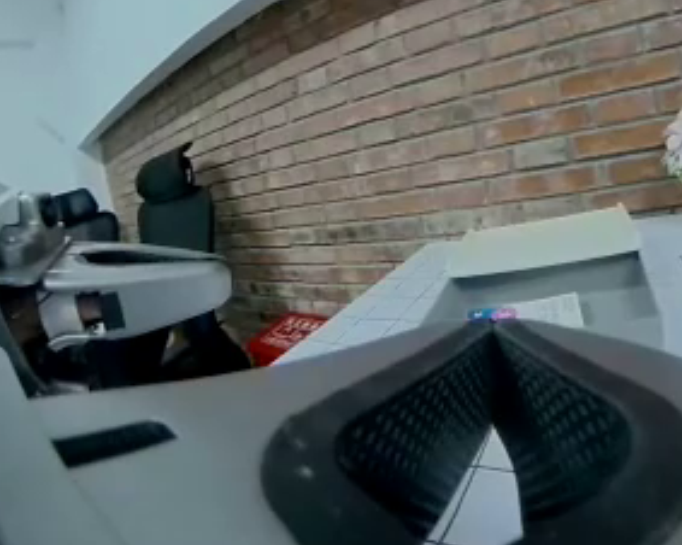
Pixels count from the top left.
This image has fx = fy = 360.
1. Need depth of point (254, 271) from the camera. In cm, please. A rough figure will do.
I'd say 145 centimeters.
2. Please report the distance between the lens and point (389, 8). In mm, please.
I'd estimate 683 millimeters.
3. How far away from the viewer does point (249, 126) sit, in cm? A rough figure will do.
That's 116 centimeters.
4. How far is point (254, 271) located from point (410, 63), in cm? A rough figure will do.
Around 98 centimeters.
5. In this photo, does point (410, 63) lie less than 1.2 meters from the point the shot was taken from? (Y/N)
Y.
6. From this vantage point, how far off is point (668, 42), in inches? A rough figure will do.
Point (668, 42) sits about 14 inches away.
